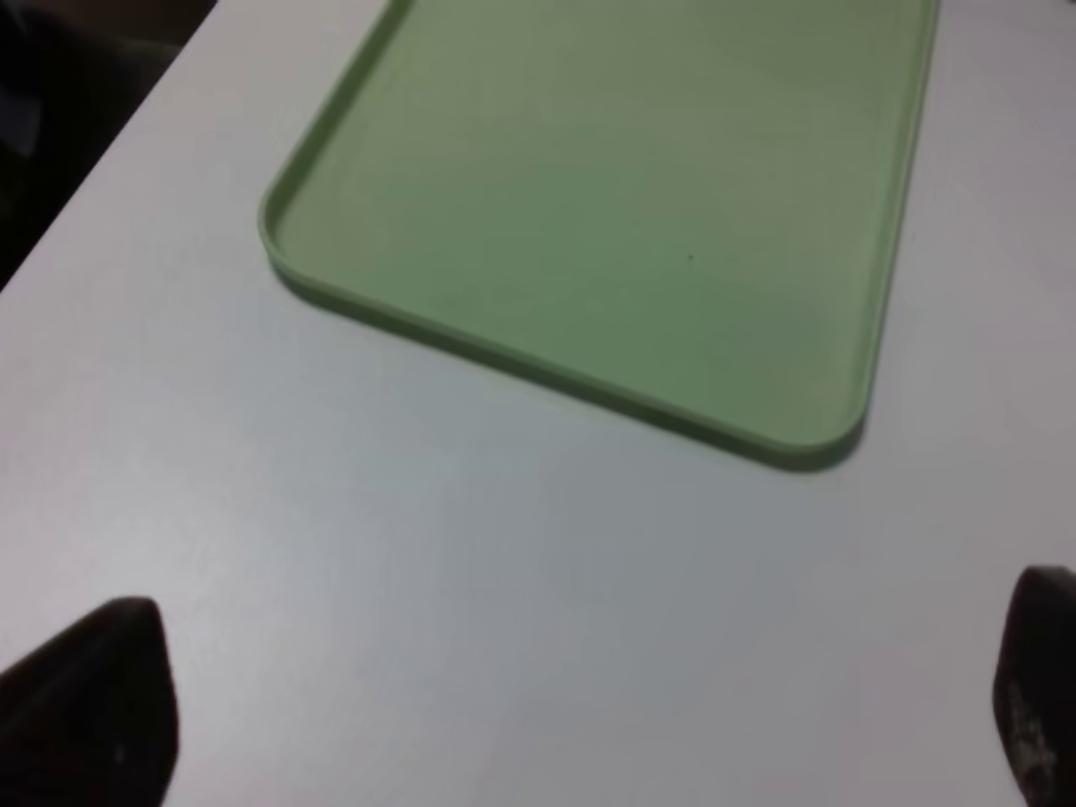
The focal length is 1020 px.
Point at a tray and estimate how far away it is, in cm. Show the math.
Pixel: (641, 184)
Opposite edges: (307, 134), (896, 241)
Span in pixels = sqrt((896 - 307)^2 + (241 - 134)^2) = 599 px
True span ≈ 26.4 cm
Depth = focal length * true span / span in pixels = 1020 * 26.4 / 599 = 45.0 cm
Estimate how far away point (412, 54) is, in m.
0.488
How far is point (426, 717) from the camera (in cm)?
33.8
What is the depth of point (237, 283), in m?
0.415
